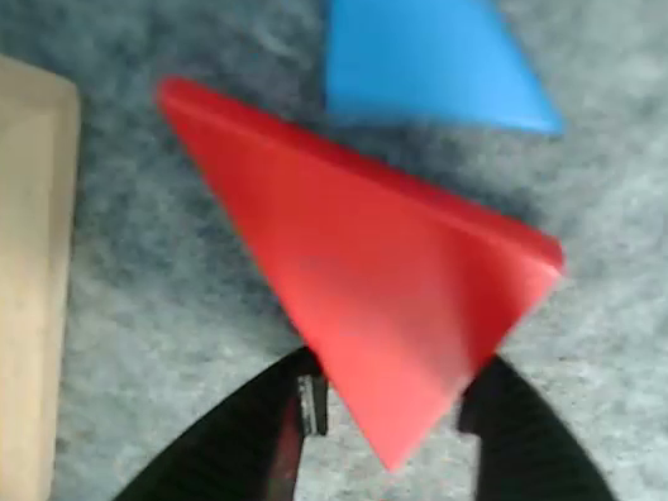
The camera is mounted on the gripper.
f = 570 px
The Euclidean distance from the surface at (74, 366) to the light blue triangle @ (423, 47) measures 4.0 in.
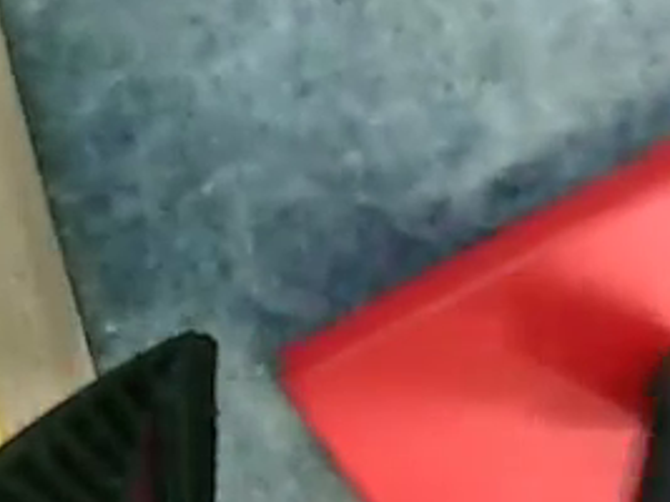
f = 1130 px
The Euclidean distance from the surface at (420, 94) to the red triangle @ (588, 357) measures 1.3 in.
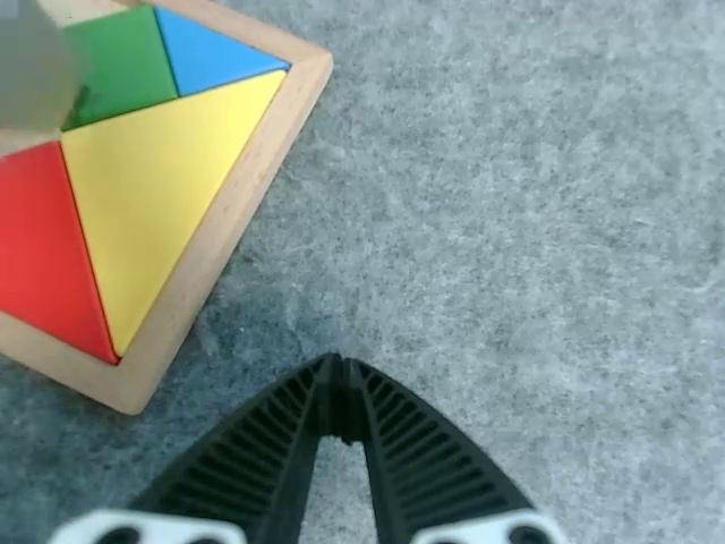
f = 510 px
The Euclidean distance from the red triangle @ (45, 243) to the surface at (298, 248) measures 2.6 in.
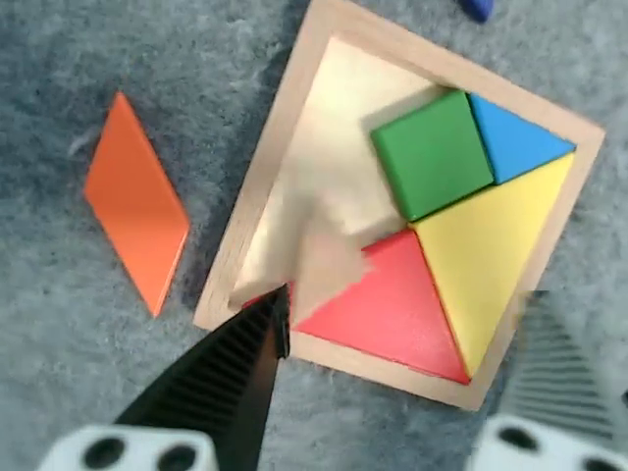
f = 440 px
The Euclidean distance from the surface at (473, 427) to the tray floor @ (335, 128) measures 5.3 in.
